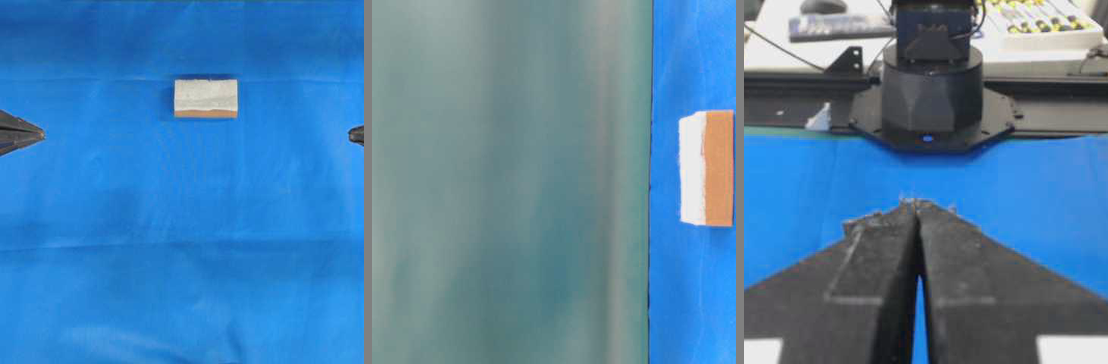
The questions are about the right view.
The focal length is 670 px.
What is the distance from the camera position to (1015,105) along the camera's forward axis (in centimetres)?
89.2

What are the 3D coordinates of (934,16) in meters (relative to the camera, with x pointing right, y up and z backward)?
(0.009, 0.180, -0.737)

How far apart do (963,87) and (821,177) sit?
194mm

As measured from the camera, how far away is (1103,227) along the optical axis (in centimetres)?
66.5

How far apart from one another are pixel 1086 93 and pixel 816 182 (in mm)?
429

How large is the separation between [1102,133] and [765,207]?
1.403 feet

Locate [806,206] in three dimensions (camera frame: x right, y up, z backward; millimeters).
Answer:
(-120, -25, -681)

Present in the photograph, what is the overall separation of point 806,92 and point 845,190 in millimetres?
266

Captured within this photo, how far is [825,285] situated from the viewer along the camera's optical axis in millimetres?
87

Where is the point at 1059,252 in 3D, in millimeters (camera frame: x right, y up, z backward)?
(125, -66, -628)

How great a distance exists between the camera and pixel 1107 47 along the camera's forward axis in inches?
47.90

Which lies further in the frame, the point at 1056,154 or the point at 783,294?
the point at 1056,154

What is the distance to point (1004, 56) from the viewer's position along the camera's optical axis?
115.2 centimetres

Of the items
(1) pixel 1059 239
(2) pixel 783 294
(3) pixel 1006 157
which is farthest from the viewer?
(3) pixel 1006 157

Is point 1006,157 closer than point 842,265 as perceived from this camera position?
No

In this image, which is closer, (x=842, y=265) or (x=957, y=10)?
(x=842, y=265)

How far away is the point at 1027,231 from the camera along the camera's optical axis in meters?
0.656

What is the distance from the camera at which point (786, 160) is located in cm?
76.2

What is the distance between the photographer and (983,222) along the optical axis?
0.667 meters

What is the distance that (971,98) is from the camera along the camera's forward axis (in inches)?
31.33

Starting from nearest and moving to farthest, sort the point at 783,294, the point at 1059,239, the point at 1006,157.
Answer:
the point at 783,294 < the point at 1059,239 < the point at 1006,157

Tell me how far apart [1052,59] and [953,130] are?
43.5 centimetres

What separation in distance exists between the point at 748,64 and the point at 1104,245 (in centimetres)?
66.4
